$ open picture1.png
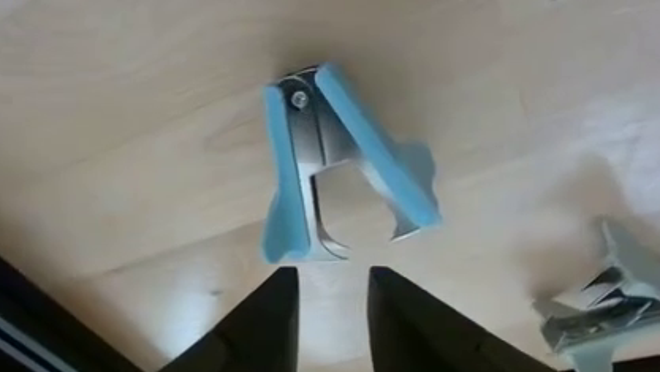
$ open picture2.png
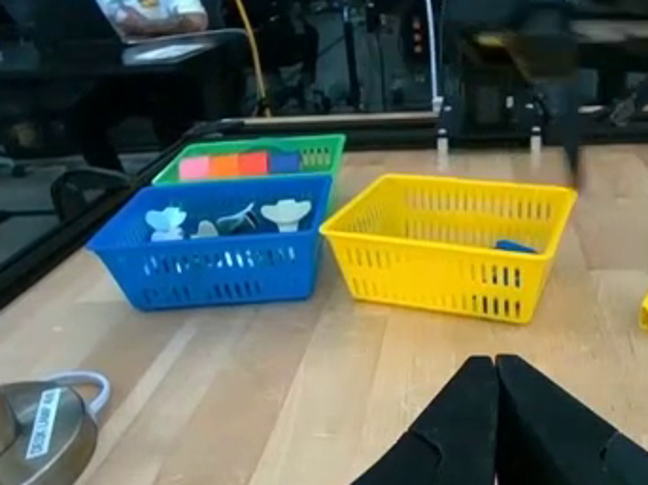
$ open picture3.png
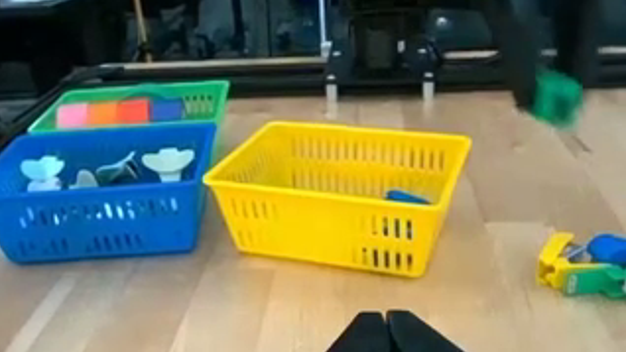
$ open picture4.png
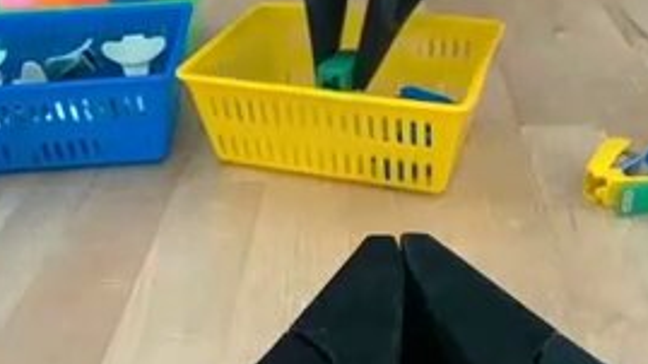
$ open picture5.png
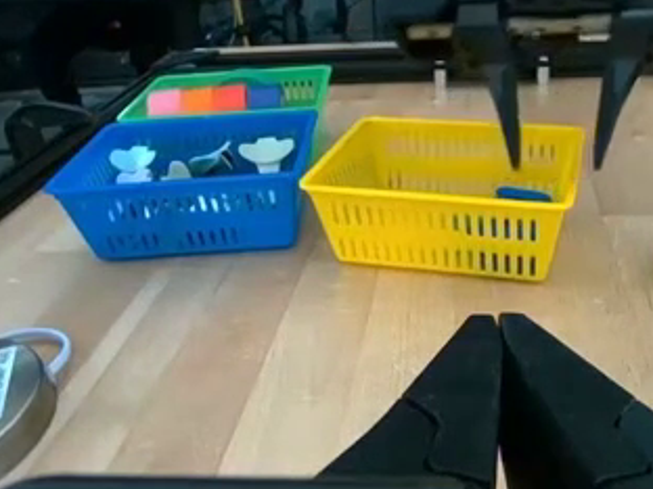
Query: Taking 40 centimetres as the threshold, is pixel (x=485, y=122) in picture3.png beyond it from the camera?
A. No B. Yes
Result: B. Yes
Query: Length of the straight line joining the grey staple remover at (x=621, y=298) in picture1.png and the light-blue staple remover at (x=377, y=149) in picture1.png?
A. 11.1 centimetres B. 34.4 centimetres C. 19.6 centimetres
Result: A. 11.1 centimetres
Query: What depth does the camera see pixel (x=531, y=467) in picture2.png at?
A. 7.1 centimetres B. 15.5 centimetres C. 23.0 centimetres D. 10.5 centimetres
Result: A. 7.1 centimetres
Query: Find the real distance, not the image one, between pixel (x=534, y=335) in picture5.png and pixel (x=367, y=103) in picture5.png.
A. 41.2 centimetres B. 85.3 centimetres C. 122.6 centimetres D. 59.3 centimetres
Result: D. 59.3 centimetres
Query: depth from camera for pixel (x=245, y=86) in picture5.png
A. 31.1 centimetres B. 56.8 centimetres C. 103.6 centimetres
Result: B. 56.8 centimetres
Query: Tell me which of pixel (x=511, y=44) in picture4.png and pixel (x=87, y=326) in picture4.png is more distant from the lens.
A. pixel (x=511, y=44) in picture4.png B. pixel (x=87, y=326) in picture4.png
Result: A. pixel (x=511, y=44) in picture4.png
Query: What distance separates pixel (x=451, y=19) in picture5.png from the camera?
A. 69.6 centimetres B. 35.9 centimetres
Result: B. 35.9 centimetres
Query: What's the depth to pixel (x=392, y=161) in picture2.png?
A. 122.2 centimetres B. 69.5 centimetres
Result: B. 69.5 centimetres
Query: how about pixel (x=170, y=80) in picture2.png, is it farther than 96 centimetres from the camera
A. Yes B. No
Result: A. Yes
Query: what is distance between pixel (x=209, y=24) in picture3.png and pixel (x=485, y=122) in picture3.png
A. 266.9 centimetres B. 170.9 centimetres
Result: A. 266.9 centimetres
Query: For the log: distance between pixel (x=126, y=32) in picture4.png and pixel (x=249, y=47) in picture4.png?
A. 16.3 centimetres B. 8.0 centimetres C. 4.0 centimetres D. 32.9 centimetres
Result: B. 8.0 centimetres
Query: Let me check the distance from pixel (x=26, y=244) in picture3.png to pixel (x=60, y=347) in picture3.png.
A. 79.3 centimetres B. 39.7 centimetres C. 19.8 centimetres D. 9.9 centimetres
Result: D. 9.9 centimetres
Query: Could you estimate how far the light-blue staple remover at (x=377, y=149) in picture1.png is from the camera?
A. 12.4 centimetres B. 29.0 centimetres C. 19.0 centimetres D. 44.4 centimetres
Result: A. 12.4 centimetres
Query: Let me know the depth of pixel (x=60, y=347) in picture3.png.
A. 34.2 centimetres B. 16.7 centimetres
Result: A. 34.2 centimetres
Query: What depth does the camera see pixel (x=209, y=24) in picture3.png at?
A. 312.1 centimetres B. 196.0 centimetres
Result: A. 312.1 centimetres
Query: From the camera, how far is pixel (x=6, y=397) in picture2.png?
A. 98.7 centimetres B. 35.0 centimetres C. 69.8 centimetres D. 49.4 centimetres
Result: B. 35.0 centimetres
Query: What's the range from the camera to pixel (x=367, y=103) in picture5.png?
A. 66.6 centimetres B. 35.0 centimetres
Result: A. 66.6 centimetres
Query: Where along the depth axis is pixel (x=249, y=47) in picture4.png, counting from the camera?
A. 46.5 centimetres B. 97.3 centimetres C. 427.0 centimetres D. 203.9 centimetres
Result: A. 46.5 centimetres
